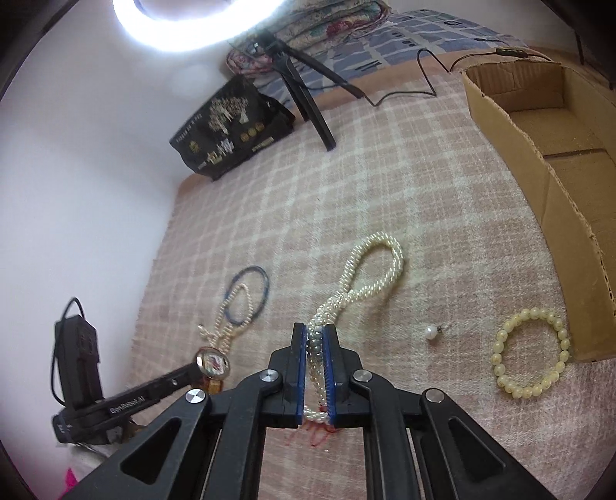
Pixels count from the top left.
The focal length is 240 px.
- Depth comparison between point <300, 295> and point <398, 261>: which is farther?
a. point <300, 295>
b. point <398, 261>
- a. point <300, 295>
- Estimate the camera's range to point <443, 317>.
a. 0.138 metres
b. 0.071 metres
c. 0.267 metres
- a. 0.138 metres
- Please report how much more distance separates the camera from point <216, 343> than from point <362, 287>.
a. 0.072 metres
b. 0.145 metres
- a. 0.072 metres
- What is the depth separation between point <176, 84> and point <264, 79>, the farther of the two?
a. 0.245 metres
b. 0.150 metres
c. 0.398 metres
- a. 0.245 metres
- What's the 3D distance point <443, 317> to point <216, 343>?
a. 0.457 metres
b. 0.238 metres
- b. 0.238 metres
